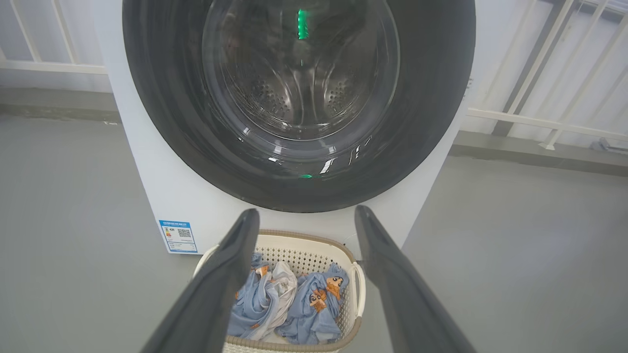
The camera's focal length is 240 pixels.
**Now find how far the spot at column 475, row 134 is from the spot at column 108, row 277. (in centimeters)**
Approx. 161.3 cm.

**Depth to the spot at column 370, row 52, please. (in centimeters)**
Approx. 35.7 cm.

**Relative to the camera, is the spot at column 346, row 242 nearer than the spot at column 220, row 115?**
No.

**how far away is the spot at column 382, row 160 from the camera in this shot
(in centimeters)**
Approx. 40.4 cm.

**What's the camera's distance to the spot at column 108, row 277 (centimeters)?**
Approx. 51.2 cm.

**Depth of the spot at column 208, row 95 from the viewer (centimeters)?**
Approx. 37.0 cm.

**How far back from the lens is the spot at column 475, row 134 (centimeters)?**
Approx. 129.9 cm.

